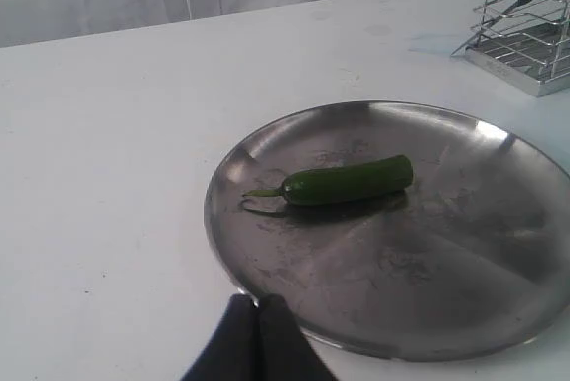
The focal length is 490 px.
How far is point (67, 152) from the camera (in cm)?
44.6
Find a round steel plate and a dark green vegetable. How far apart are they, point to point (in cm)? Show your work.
Round steel plate: pixel (451, 281), depth ≈ 30.4 cm
Dark green vegetable: pixel (348, 180), depth ≈ 35.9 cm
Difference in the image plane ≈ 8.3 cm
Depth difference = 35.9 - 30.4 = 5.5 cm
Distance = sqrt(difference in the image plane^2 + depth difference^2) = sqrt(8.3^2 + 5.5^2) = 10.0 cm
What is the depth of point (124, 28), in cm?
70.1
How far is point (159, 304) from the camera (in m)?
0.301
